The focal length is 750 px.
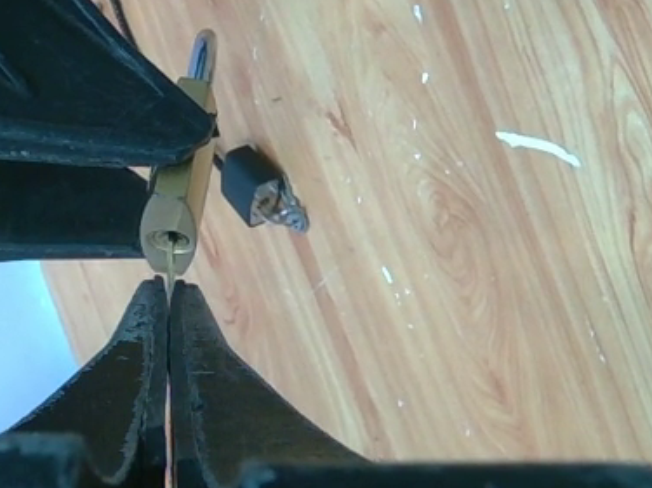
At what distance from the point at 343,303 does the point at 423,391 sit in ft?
0.20

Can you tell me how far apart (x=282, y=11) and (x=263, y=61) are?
3.1 cm

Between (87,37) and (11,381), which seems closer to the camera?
(87,37)

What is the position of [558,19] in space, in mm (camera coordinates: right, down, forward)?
(78, -77, 272)

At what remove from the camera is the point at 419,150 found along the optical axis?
33.6 centimetres

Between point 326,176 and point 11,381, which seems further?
point 11,381

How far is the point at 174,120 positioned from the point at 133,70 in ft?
0.05

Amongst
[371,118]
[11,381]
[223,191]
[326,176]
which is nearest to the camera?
[371,118]

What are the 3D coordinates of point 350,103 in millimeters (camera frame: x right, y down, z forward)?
(10, -66, 355)

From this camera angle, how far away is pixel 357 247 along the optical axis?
1.262 feet

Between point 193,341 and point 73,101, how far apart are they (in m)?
0.06

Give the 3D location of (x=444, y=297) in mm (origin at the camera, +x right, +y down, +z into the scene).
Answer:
(50, 24, 353)

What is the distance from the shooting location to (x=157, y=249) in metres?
0.16

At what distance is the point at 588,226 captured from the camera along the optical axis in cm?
29.1

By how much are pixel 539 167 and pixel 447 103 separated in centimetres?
4.5

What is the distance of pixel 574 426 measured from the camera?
0.33m

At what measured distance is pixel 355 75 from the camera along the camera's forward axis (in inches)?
13.64

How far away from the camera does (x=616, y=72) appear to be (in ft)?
0.87

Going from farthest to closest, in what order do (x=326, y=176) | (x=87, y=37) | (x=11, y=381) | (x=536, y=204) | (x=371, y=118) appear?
(x=11, y=381)
(x=326, y=176)
(x=371, y=118)
(x=536, y=204)
(x=87, y=37)

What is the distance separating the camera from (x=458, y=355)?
0.36m

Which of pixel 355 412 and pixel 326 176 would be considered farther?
pixel 355 412

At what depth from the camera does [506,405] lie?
348 mm

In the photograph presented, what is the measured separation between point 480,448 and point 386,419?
0.06 meters
